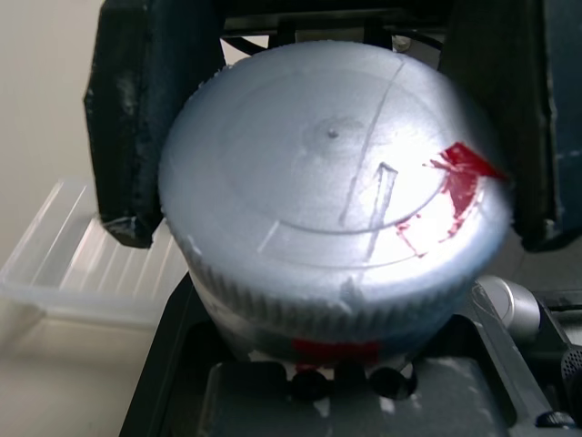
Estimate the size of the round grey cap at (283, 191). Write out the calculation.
Real span ~ 5.6 cm
Endpoints: (160, 191), (506, 191)
Span in the image = 506 - 160 = 346 px
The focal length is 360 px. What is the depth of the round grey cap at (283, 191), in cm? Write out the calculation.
Distance = focal length * real span / span in the image = 360 * 5.6 / 346 = 5.8 cm
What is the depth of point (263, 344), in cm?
6.4
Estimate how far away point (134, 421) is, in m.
0.06
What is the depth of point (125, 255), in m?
0.24
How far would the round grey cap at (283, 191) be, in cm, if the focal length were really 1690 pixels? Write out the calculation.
Distance = focal length * real span / span in the image = 1690 * 5.6 / 346 = 27.4 cm
